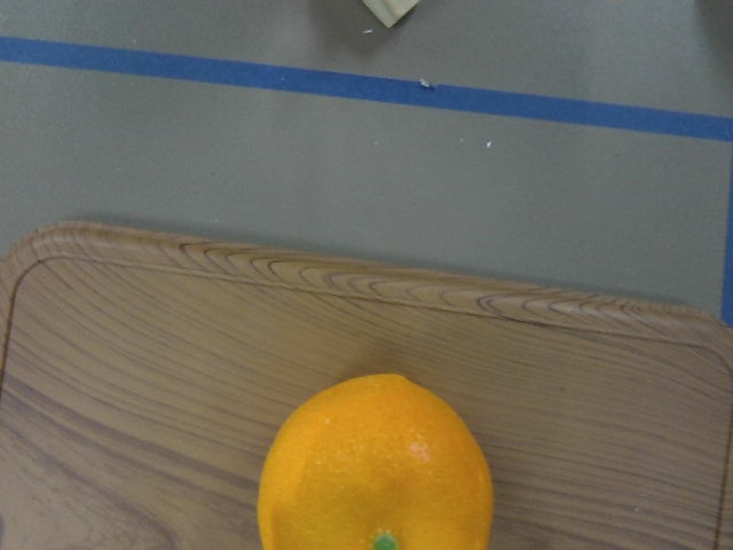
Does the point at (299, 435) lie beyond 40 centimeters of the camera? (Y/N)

N

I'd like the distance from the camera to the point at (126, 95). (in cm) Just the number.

22

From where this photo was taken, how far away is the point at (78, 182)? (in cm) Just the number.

22

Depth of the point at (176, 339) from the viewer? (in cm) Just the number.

20

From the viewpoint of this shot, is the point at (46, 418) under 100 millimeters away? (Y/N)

N

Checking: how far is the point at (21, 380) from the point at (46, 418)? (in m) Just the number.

0.02

